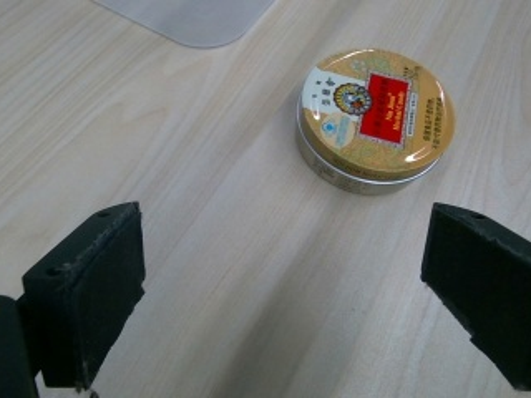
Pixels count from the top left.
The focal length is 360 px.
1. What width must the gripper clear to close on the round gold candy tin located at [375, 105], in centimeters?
7.0 cm
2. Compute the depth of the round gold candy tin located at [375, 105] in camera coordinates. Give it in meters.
0.163 m
